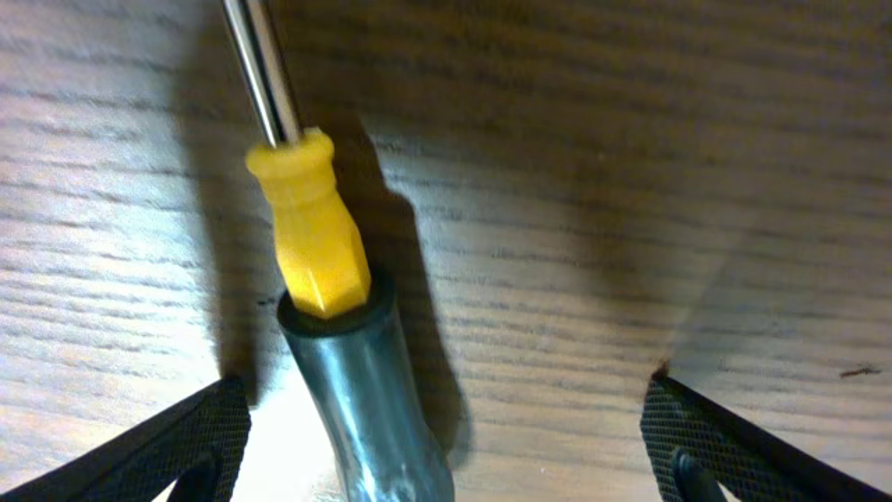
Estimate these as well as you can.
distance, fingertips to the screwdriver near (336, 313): 43 mm
